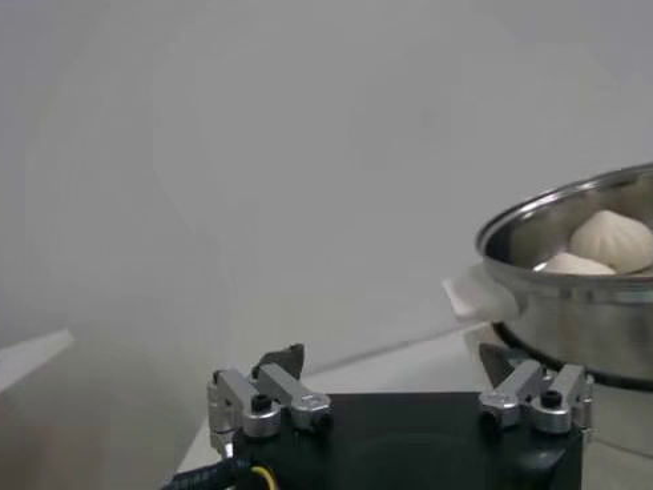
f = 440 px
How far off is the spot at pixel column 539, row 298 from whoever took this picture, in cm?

26.6 centimetres

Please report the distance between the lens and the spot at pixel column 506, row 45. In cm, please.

59.8 centimetres

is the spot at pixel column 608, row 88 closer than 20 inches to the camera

nope

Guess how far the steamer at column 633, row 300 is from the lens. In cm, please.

21.7 centimetres

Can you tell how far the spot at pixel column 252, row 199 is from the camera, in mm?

667 millimetres

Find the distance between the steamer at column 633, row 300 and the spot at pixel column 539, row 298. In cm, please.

5.7 centimetres

